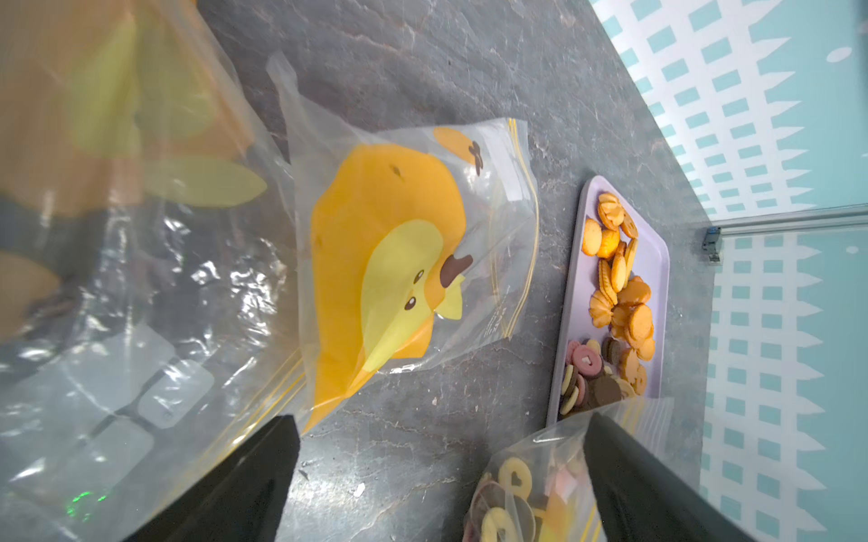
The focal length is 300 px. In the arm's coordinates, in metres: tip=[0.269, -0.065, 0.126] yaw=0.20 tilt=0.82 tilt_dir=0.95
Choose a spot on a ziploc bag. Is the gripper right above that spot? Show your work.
Ziploc bag: pixel (417, 213)
Going straight down, the gripper lands at: (323, 359)
Error right in the image: about 0.006 m
Error up in the image: about 0.070 m
Image right, in the arm's axes = (cos(yaw), sin(yaw)) = (cos(0.20), sin(0.20)) = (0.980, 0.199)
Image up, in the arm's axes = (-sin(yaw), cos(yaw)) = (-0.199, 0.980)
Move = error right * image right + error up * image up = 0.006 * (0.980, 0.199) + 0.070 * (-0.199, 0.980) = (-0.008, 0.070) m
Target = tip + move = (0.269, -0.065) + (-0.008, 0.070) = (0.261, 0.005) m
Distance to move = sqrt((-0.008)^2 + 0.070^2) = 0.070 m
Lined up (within 0.02 m)? 0.070 >= 0.02, so no
